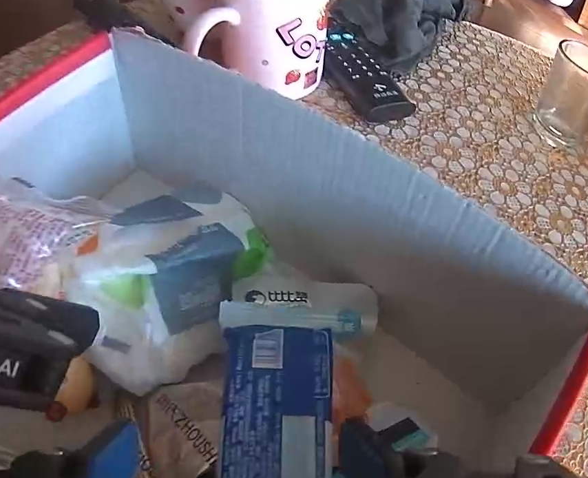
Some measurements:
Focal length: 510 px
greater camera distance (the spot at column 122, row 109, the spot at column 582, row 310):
the spot at column 122, row 109
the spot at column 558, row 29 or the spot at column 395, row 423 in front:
the spot at column 395, row 423
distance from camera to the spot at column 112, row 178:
31.9 centimetres
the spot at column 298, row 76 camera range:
37.2 centimetres
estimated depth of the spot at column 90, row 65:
25.2 centimetres
